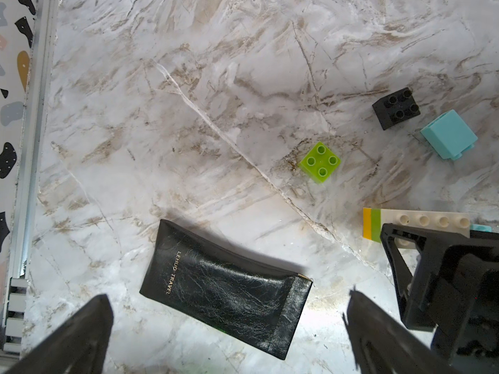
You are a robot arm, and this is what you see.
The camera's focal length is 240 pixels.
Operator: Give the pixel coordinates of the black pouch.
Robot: x=224, y=291
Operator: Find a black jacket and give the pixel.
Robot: no black jacket in this image
